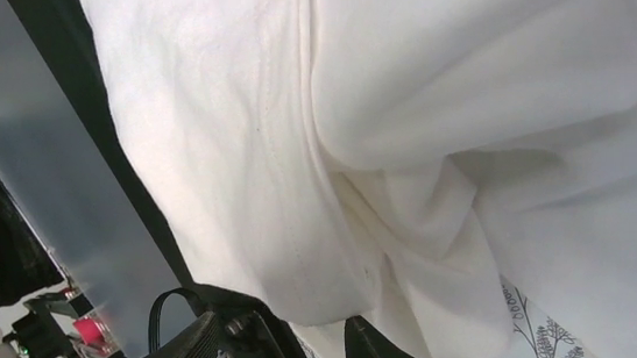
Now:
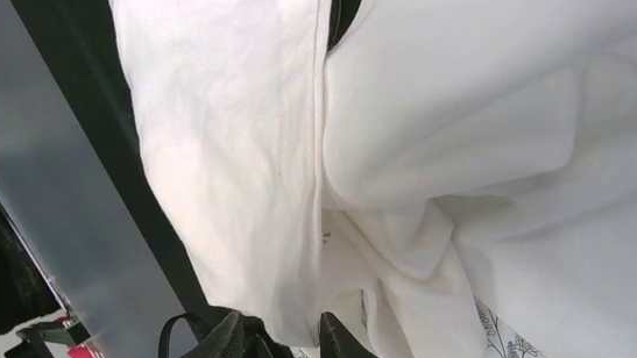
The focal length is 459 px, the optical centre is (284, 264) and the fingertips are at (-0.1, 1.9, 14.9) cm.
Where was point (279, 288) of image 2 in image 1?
[271, 264]
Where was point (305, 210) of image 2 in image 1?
[294, 173]
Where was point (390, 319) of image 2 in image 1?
[399, 300]
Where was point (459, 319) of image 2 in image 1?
[480, 300]
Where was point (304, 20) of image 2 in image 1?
out of view
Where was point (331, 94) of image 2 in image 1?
[320, 23]
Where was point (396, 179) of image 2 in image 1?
[404, 130]
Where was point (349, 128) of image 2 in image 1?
[343, 66]
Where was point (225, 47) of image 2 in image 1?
out of view
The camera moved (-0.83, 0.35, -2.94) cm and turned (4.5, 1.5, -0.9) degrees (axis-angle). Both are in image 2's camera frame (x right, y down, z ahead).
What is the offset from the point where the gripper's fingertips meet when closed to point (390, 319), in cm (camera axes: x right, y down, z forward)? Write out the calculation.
Match in image 1: (399, 300)
Lens distortion: small
With the camera's turn undone = (399, 300) rotated by (-4.5, -1.5, 0.9) degrees = (386, 338)
Shift in y = 338 − 319 = 19 px
Pixels from centre = 338 − 264 = 74 px
Depth = (focal length × move down − pixels from centre × move ahead) ÷ shift = (459 × 0.35 − 74 × (-2.94)) ÷ 19 = (160.65 − (-217.56)) ÷ 19 = 378.21 ÷ 19 = 19.9 cm
Right of the camera = (x − centre x) × depth ÷ focal length = (390 − 284) × 19.9 ÷ 459 = 4.6 cm
Down from the camera = (y − centre y) × depth ÷ focal length = (319 − 264) × 19.9 ÷ 459 = 2.4 cm
From the fingertips = (right, down, depth) − fingertips = (4.6, 2.4, 19.9) − (-0.1, 1.9, 14.9) = (4.7, 0.5, 5.0) cm
Between the fingers? no
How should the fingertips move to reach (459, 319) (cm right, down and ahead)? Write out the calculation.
Match in image 1: (480, 300)
Lens distortion: small
With the camera's turn undone = (480, 300) rotated by (-4.5, -1.5, 0.9) degrees = (467, 339)
Shift in y = 339 − 319 = 20 px
Pixels from centre = 339 − 264 = 75 px
Depth = (focal length × move down − pixels from centre × move ahead) ÷ shift = (459 × 0.35 − 75 × (-2.94)) ÷ 20 = (160.65 − (-220.5)) ÷ 20 = 381.15 ÷ 20 = 19.1 cm
Right of the camera = (x − centre x) × depth ÷ focal length = (459 − 284) × 19.1 ÷ 459 = 7.3 cm
Down from the camera = (y − centre y) × depth ÷ focal length = (319 − 264) × 19.1 ÷ 459 = 2.3 cm
From the fingertips = (right, down, depth) − fingertips = (7.3, 2.3, 19.1) − (-0.1, 1.9, 14.9) = (7.4, 0.4, 4.2) cm
Between the fingers? no
